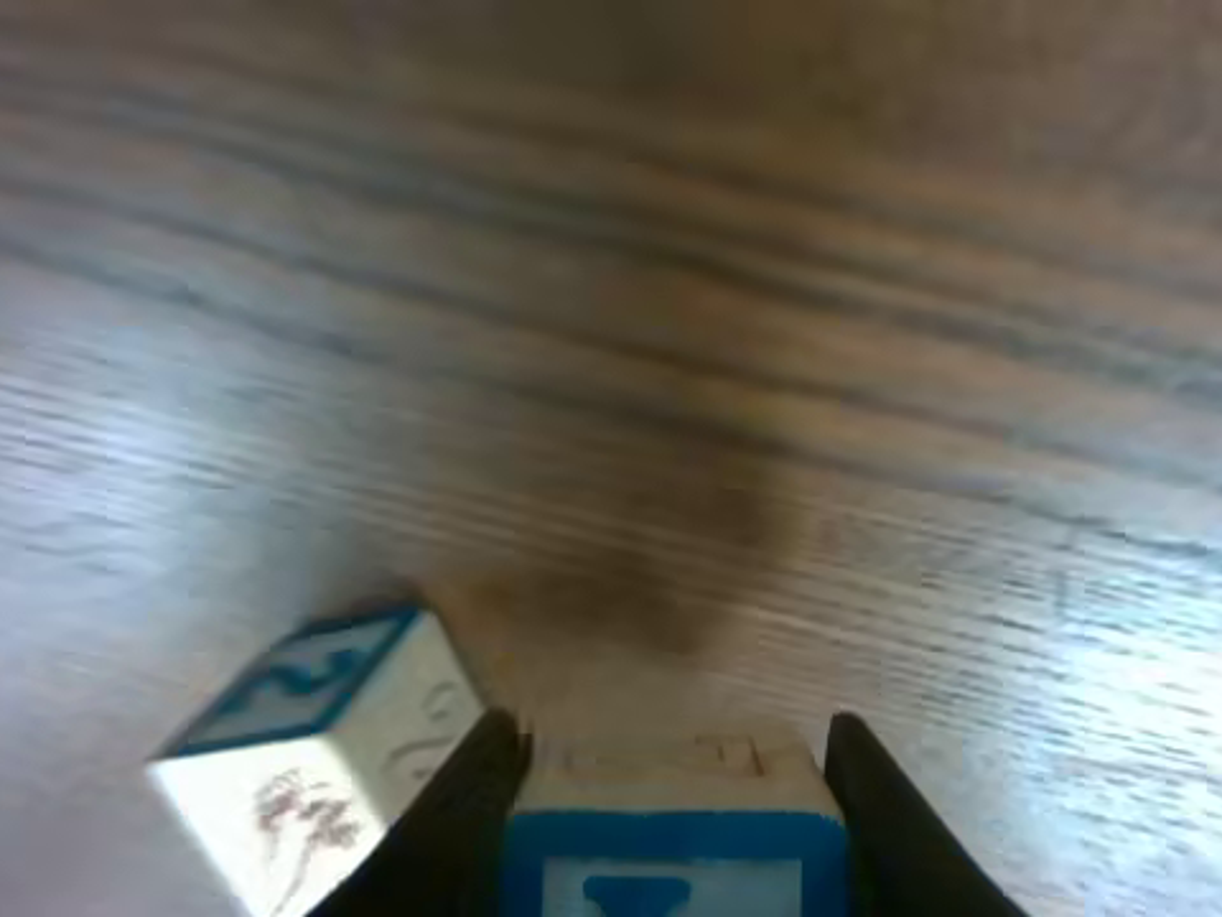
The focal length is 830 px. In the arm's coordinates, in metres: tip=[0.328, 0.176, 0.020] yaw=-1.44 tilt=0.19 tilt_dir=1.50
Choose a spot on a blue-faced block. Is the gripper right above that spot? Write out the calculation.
Blue-faced block: at (673, 841)
Spot straight below the gripper: (702, 632)
Offset right in the image ≈ 0.005 m (measured in the arm's xy plane; from this camera angle, the point appears left of the landing spot)
Offset up in the image ≈ 0.012 m (measured in the arm's xy plane; from this camera angle, the point appears below the landing spot)
Image right, in the arm's axes = (cos(yaw), sin(yaw)) = (cos(-1.44), sin(-1.44)) = (0.130, -0.991)
Image up, in the arm's axes = (-sin(yaw), cos(yaw)) = (0.991, 0.130)
Move = offset right * image right + offset up * image up = 0.005 * (0.130, -0.991) + 0.012 * (0.991, 0.130) = (0.013, -0.003) m
Goal = tip + move = (0.328, 0.176) + (0.013, -0.003) = (0.341, 0.173) m
Distance to move = sqrt(0.013^2 + (-0.003)^2) = 0.013 m
Lined up (within 0.02 m)? 0.013 < 0.02, so yes
